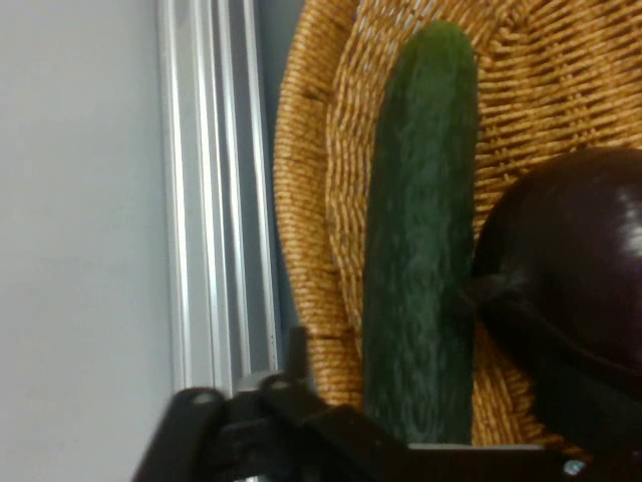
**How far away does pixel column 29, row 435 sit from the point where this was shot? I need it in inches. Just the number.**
14.6

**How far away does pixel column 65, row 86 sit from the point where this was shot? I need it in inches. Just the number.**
16.9

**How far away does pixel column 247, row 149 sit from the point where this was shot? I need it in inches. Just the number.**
18.6

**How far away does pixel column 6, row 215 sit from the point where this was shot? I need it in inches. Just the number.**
15.1

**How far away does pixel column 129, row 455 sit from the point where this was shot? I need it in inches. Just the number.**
16.3

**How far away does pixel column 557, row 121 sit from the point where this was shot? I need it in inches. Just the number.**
9.5

